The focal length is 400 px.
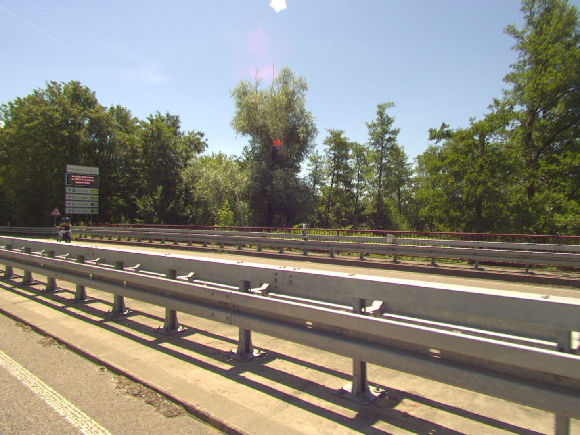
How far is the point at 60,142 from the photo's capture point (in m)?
39.0

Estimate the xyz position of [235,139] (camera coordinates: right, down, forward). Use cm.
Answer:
(-570, -797, 4223)

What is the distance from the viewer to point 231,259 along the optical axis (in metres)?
17.4

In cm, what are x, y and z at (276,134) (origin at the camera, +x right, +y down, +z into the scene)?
(-131, -773, 3864)

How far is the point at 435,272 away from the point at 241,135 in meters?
27.6

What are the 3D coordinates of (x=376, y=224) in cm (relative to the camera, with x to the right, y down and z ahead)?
(799, 68, 3724)

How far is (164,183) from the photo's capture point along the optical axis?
36077mm

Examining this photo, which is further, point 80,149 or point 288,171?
point 80,149

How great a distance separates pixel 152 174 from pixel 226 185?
914cm

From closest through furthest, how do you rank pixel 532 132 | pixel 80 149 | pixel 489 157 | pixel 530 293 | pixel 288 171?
pixel 530 293 < pixel 489 157 < pixel 532 132 < pixel 288 171 < pixel 80 149

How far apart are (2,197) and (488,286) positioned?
60.4 m

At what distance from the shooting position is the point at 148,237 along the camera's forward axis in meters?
23.9

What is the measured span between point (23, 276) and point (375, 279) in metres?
9.19

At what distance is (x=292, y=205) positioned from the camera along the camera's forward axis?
34467 millimetres

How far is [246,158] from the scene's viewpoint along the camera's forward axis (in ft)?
144

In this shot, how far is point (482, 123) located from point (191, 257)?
64.1 ft

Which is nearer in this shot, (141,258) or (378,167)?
(141,258)

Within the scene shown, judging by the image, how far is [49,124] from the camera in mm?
44013

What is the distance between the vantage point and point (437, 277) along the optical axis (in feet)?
40.0

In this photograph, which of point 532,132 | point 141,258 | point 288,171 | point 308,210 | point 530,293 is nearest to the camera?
point 530,293

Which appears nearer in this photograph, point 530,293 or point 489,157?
point 530,293

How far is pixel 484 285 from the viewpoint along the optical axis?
10.4 m

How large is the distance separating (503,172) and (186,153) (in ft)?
93.4
